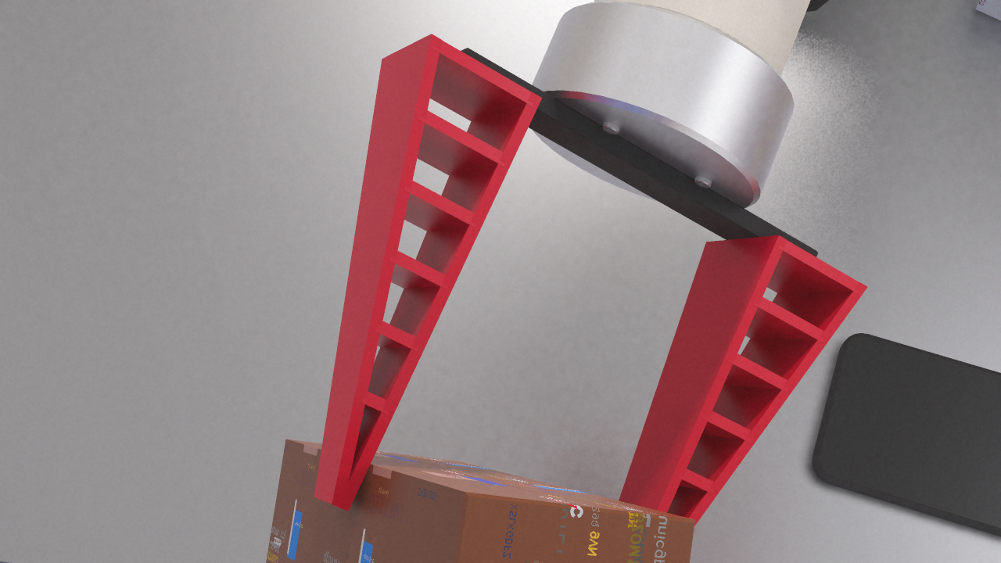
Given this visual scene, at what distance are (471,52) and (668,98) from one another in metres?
0.056

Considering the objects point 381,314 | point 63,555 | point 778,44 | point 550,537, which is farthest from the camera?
point 63,555

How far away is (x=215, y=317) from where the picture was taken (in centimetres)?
65.4

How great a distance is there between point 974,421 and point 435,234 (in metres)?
0.329

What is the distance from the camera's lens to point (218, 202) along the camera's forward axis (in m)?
0.672

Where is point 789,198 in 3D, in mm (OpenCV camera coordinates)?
(137, -40, 669)

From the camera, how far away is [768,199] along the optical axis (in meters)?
0.669

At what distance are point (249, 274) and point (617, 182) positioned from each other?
0.262 metres

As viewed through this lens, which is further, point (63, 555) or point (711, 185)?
point (63, 555)

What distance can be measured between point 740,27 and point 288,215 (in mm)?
321

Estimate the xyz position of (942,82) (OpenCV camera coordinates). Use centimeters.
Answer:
(21.6, -9.7, 68.7)

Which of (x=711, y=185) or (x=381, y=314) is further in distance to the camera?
(x=711, y=185)

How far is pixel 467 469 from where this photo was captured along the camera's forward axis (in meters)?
0.425

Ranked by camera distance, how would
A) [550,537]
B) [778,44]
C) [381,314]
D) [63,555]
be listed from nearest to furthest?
[550,537], [381,314], [778,44], [63,555]

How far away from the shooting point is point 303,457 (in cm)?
42.9

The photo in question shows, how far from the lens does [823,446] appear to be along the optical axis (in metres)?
0.622

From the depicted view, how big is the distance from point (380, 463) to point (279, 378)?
0.878 feet

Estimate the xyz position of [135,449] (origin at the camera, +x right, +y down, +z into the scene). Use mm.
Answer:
(-165, 76, 634)

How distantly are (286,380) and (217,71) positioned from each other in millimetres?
163

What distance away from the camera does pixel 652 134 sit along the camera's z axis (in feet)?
1.300

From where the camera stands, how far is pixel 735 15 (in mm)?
399

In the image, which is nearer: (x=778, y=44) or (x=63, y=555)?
(x=778, y=44)

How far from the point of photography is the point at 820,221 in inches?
26.16
